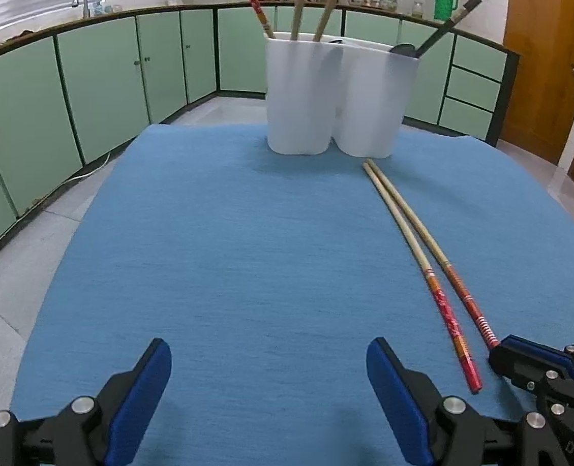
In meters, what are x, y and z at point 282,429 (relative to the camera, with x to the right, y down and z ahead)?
(-0.001, 0.085, 0.117)

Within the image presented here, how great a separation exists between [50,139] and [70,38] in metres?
0.469

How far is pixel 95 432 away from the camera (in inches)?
2.18

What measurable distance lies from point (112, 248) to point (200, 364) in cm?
11.8

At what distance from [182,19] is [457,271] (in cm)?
211.8

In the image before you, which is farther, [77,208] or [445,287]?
[77,208]

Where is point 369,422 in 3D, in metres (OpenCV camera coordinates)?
(0.039, 0.085, 0.120)

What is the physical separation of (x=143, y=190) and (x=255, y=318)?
17.1cm

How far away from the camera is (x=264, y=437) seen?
0.113 metres

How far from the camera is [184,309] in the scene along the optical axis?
0.165 m

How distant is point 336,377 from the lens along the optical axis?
138mm

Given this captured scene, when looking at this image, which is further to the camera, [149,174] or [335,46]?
[149,174]

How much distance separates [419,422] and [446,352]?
10.2 centimetres

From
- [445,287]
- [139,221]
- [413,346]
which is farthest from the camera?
[139,221]

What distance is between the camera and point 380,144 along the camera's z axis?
0.315 metres

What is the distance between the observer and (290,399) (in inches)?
5.05

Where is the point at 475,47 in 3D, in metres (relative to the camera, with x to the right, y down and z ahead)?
(1.210, -1.224, 1.470)

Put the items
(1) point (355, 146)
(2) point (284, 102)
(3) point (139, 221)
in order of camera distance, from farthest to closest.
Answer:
(1) point (355, 146) > (2) point (284, 102) > (3) point (139, 221)

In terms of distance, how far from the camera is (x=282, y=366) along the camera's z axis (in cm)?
14.2

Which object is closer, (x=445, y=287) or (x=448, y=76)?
(x=445, y=287)

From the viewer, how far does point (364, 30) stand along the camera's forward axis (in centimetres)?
169.0

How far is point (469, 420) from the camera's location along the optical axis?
60 mm

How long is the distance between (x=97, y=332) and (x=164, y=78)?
188.9 centimetres
